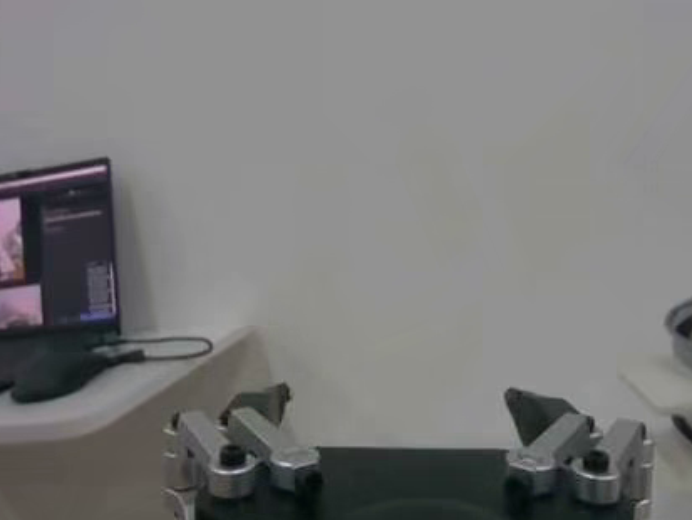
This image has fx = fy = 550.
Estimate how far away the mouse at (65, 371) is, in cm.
53.9
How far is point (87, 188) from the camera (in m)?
0.802
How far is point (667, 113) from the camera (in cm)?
67.3
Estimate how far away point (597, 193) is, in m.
0.696
